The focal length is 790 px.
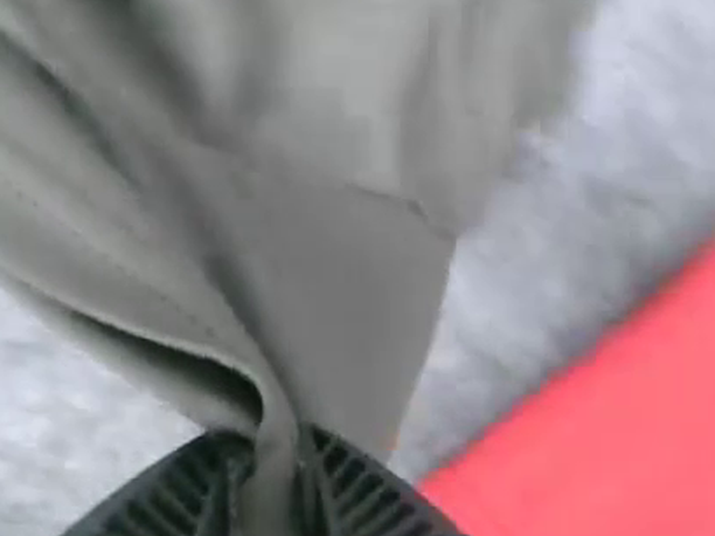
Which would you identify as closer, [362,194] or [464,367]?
[362,194]

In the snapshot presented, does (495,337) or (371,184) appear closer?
(371,184)

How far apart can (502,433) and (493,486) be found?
0.017 m

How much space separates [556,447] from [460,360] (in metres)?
0.043

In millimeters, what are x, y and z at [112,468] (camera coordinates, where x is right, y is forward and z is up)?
(-82, 258, -67)

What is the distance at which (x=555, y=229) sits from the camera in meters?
0.272

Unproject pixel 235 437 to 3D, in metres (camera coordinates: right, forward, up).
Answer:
(-0.020, 0.127, -0.028)

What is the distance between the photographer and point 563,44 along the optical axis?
0.261 metres

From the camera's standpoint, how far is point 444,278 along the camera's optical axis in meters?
0.264

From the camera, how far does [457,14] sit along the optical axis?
0.795ft

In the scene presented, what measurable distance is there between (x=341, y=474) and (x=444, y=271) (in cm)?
15.4

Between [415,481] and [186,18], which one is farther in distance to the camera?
[415,481]

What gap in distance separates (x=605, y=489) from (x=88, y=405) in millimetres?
174

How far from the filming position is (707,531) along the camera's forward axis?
0.889 feet

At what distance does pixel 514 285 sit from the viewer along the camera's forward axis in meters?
0.272

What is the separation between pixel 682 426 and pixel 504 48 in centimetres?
13.8

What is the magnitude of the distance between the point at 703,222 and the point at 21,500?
250 millimetres

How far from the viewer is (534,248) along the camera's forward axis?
0.271 m

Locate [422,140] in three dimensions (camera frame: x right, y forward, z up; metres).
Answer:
(0.020, 0.246, 0.039)

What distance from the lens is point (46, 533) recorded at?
0.258 m

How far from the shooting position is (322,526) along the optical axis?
4.25 inches
